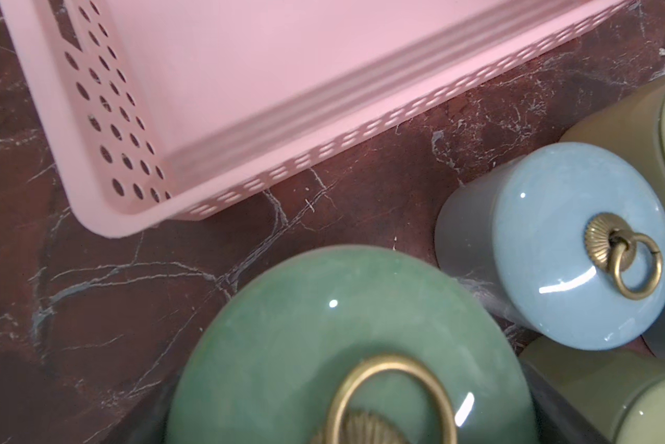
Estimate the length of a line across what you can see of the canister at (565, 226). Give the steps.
Real size ≈ 7.8 cm
Edge pixels: (523, 325), (599, 148)
Apparent size = √((599 − 523)² + (325 − 148)²) = 193 px
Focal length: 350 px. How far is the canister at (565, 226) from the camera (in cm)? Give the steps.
Depth = focal length × real size ÷ apparent size = 350 × 7.8 ÷ 193 = 14.1 cm
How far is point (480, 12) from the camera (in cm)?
25.6
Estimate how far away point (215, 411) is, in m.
0.068
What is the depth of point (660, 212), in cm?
14.9
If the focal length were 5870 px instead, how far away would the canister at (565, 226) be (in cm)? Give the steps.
Depth = focal length × real size ÷ apparent size = 5870 × 7.8 ÷ 193 = 237.2 cm
